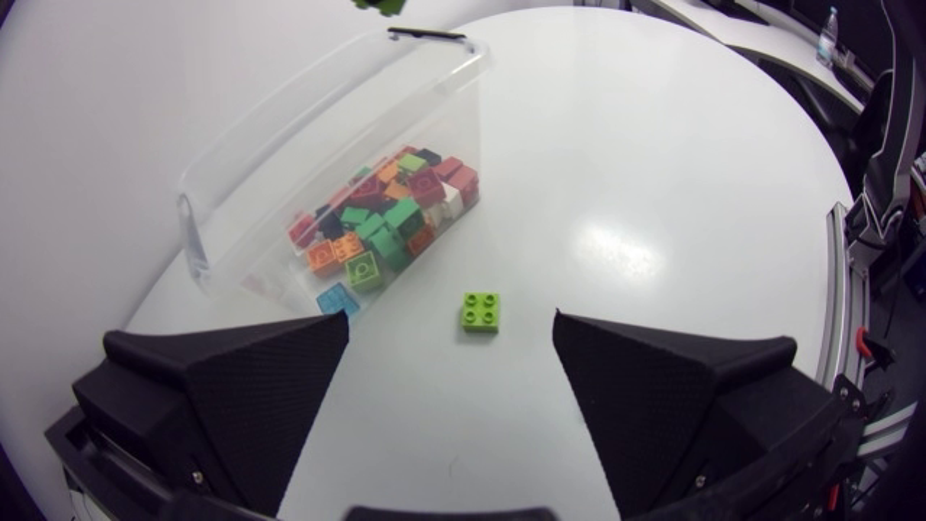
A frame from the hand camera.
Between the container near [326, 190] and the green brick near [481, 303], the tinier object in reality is the green brick.
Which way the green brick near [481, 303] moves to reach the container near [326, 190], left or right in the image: left.
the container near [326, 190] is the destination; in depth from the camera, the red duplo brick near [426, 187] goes closer
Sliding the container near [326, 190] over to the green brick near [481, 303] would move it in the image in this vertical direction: down.
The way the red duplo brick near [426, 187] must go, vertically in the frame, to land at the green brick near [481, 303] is down.
